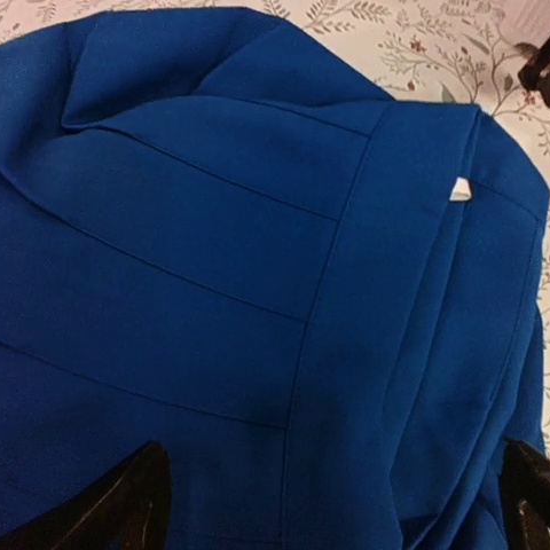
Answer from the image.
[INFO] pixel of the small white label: (461,190)
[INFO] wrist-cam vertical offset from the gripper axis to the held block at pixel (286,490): not in view
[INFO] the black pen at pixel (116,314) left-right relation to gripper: no black pen visible
